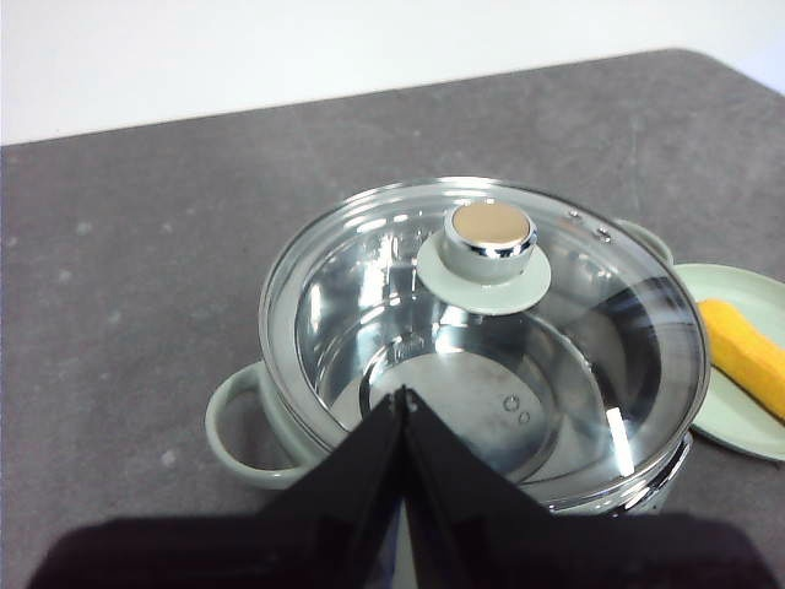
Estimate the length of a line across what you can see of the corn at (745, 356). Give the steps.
Physical size ≈ 3.9 cm
Edge pixels: (729, 376), (763, 336)
Size in the image = √((763 − 729)² + (376 − 336)²) = 52 px
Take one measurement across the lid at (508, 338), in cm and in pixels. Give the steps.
Physical size ≈ 23.6 cm
Edge pixels: (269, 280), (704, 386)
Size in the image = √((704 − 269)² + (386 − 280)²) = 448 px
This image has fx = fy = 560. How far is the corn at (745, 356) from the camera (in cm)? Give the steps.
Depth = focal length × physical size / size in the image = 560 × 3.9 / 52 = 42.0 cm
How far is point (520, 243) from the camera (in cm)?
26.4
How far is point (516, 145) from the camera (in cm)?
70.3
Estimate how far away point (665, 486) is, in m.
0.262
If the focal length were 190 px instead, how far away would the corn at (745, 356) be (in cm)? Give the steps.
Depth = focal length × physical size / size in the image = 190 × 3.9 / 52 = 14.2 cm
